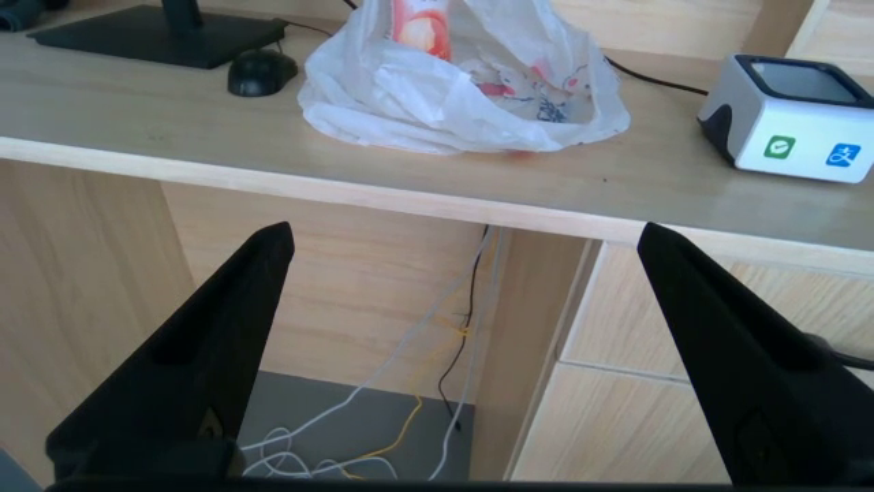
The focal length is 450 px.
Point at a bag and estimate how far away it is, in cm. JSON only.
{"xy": [464, 82], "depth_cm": 27.1}
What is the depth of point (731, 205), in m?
0.318
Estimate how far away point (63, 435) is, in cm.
6.4
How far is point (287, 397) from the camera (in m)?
1.145
